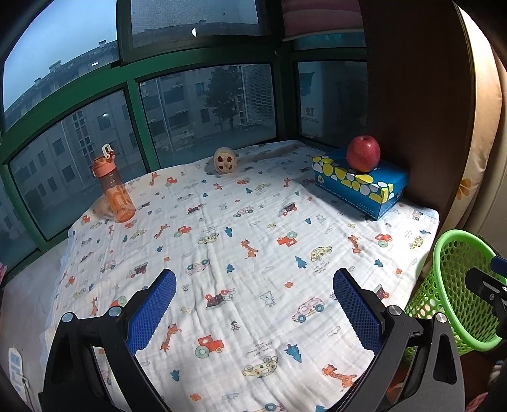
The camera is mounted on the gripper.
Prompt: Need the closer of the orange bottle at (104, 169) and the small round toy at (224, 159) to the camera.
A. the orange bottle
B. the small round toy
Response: A.

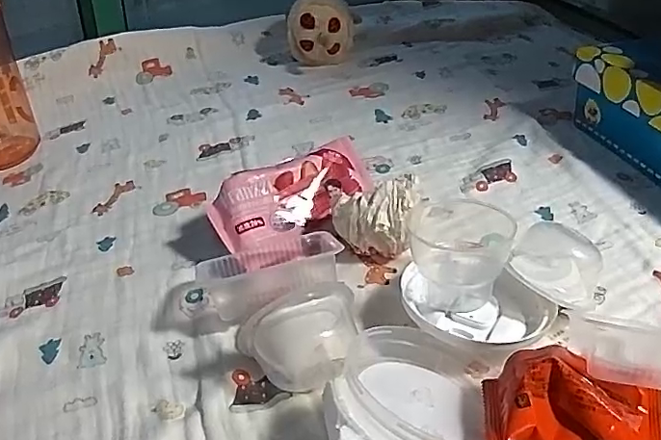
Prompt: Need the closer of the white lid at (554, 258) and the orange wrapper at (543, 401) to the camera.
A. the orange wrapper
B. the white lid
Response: A.

